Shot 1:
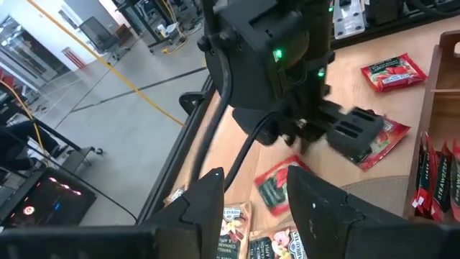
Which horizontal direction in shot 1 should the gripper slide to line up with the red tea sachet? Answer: Right.
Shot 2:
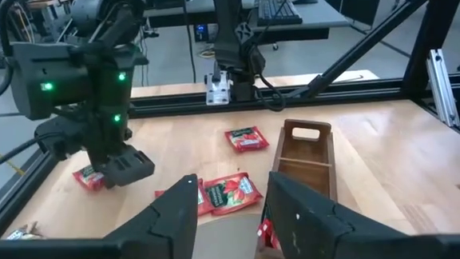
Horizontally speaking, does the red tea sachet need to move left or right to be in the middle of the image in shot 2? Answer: Right.
